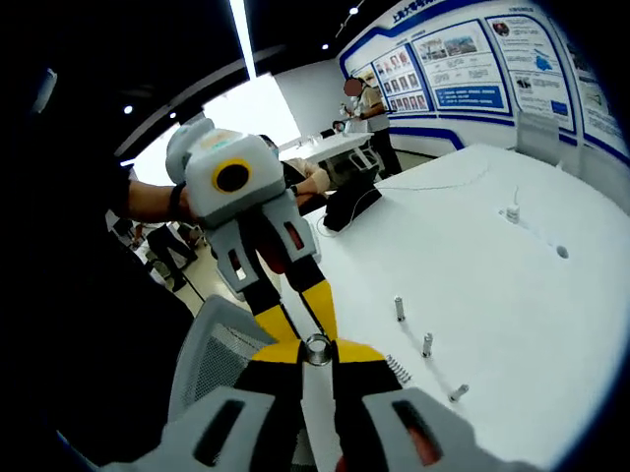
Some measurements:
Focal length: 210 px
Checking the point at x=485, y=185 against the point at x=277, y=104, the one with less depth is the point at x=485, y=185.
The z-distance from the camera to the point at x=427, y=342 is 212 millimeters.
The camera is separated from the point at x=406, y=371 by 236 millimeters.
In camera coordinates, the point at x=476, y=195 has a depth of 478 millimeters.
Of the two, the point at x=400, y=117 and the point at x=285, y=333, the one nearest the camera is the point at x=285, y=333.
